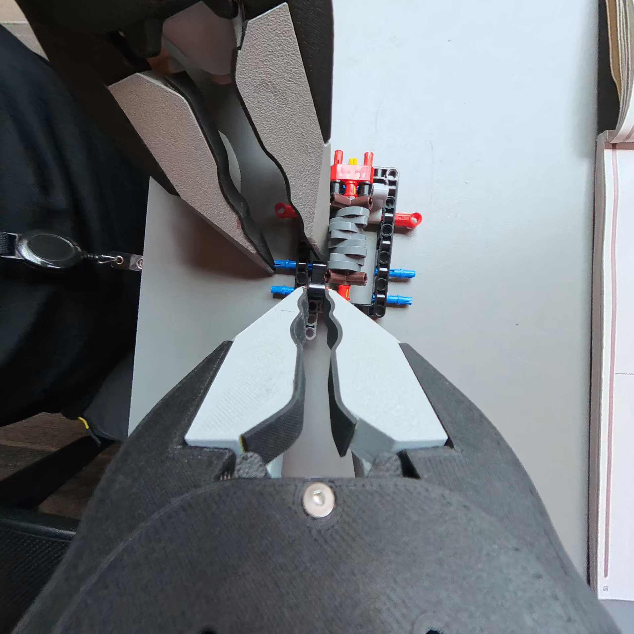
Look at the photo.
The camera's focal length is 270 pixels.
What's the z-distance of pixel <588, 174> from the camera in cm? 15.7
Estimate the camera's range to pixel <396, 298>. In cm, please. 16.1
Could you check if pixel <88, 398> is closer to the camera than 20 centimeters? no
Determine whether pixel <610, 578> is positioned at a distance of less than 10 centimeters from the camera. no
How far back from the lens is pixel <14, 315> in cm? 18.0
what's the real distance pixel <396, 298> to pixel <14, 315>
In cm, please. 25.3
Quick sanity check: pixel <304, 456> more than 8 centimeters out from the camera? yes
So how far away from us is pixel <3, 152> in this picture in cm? 16.3
